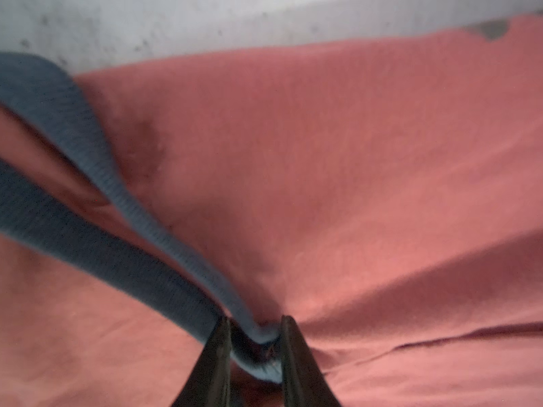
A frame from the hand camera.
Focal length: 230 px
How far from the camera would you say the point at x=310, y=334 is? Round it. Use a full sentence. The z-distance from the camera to the point at x=310, y=334 is 11 cm.
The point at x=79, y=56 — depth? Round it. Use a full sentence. The distance from the camera to the point at x=79, y=56 is 6 cm.
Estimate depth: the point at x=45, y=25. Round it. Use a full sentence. Seen from the camera, the point at x=45, y=25 lies at a depth of 6 cm.
